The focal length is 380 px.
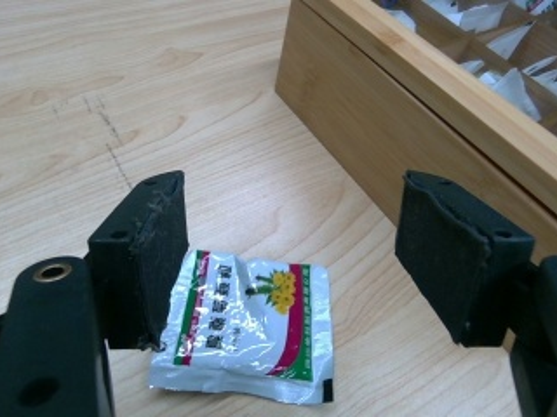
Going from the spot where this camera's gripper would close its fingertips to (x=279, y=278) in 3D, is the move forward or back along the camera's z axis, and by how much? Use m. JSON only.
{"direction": "forward", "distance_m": 0.081}

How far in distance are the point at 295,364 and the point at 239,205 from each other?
9.5cm

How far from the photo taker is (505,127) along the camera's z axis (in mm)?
161

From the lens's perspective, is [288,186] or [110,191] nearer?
[110,191]

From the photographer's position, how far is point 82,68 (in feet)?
0.893

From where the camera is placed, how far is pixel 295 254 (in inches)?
8.30

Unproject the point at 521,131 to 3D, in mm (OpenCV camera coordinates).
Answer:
(103, -33, 161)

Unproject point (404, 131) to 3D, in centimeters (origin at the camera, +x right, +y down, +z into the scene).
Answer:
(6.6, -4.0, 19.9)

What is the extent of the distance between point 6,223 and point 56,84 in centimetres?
11.6

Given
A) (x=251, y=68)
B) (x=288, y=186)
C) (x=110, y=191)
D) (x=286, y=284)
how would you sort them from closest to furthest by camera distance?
(x=286, y=284) → (x=110, y=191) → (x=288, y=186) → (x=251, y=68)

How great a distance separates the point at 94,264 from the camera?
76 millimetres

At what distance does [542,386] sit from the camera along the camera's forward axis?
0.213 ft

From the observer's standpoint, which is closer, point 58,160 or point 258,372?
point 258,372

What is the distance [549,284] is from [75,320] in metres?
0.080

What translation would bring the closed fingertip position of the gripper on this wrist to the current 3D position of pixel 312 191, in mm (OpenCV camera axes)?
(19, -6, 130)

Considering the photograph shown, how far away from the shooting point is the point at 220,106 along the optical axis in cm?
27.0

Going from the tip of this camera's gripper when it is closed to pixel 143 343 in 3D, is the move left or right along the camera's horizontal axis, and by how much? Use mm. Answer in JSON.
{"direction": "left", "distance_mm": 32}

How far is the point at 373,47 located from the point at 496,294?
157 mm

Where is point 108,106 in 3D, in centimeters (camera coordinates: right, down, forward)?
(-11.6, -7.0, 25.4)

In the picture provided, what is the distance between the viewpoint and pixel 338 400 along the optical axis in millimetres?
172

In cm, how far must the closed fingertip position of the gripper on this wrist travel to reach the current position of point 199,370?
9.6

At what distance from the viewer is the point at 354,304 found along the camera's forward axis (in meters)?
0.199

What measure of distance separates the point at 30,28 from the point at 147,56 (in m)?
0.096

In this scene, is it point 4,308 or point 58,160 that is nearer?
point 4,308

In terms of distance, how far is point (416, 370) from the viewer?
0.185 m

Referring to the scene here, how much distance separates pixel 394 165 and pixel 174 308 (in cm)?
13.9

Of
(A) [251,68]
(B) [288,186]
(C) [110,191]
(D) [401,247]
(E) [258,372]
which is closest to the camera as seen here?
(D) [401,247]
